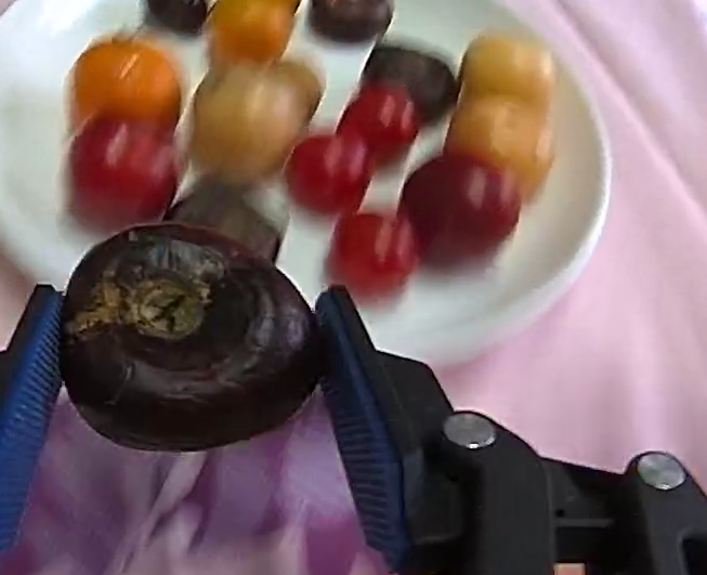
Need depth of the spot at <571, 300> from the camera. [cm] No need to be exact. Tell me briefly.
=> Close to 25cm.
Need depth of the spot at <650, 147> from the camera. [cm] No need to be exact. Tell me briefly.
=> Close to 31cm.
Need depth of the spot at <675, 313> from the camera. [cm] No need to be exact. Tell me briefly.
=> Close to 26cm.
